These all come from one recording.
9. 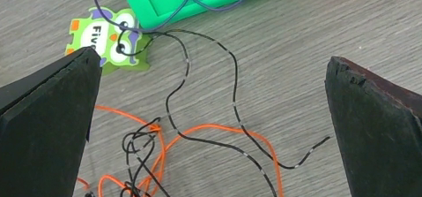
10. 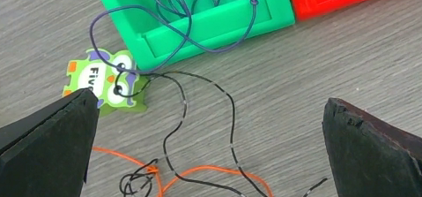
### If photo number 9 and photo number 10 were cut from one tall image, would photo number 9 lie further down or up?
down

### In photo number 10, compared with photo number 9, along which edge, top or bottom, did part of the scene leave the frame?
bottom

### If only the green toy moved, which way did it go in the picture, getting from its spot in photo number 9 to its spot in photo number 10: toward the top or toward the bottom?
toward the bottom

